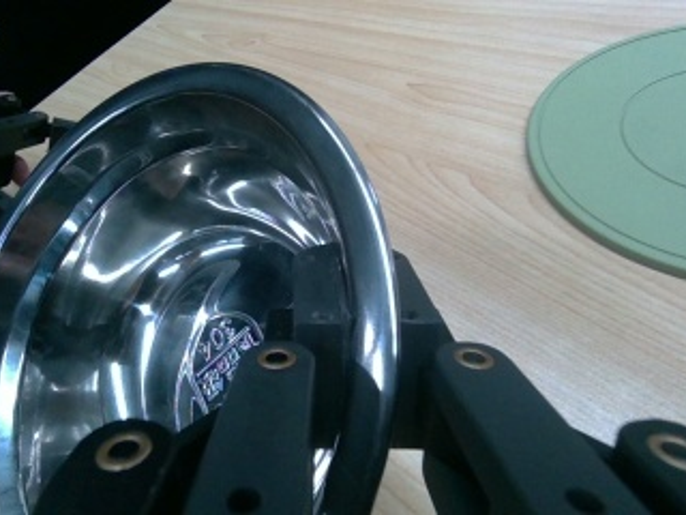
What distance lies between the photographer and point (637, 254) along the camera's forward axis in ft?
0.621

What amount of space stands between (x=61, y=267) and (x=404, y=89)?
0.716ft

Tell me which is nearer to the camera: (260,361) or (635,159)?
(260,361)

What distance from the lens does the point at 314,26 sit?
0.365 m

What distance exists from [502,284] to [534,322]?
21mm

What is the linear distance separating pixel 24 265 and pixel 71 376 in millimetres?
45

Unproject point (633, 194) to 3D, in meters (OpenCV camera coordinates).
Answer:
(0.121, -0.027, 0.205)

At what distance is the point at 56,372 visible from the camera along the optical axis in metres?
0.163

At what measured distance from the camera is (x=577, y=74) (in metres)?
0.256

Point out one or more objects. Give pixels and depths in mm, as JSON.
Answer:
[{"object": "green mat", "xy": [667, 138], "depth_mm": 218}]

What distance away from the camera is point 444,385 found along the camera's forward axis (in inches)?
2.73

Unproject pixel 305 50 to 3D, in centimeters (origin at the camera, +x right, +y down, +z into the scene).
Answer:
(-2.9, -15.5, 34.7)

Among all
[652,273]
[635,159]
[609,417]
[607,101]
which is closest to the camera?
[609,417]

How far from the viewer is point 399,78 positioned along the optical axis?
0.299m

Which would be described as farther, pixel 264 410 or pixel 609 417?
pixel 609 417

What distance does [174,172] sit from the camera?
16.7 cm

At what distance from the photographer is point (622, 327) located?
17.7cm

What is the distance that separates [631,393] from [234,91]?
15.9 centimetres
